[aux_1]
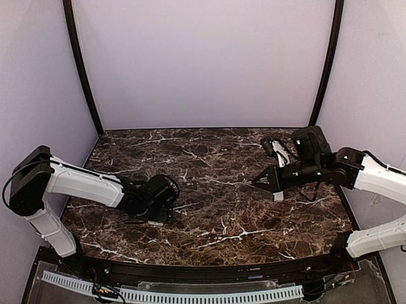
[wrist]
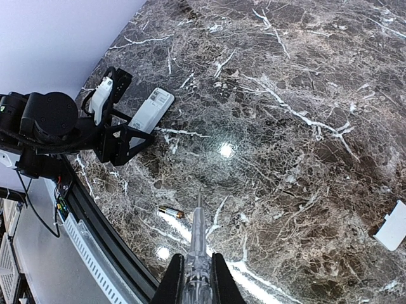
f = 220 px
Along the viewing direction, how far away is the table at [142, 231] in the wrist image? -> 348 mm
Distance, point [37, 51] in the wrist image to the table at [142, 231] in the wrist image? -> 625 mm
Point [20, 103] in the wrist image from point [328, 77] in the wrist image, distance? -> 458 mm
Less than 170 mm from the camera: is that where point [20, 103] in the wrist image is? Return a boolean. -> false
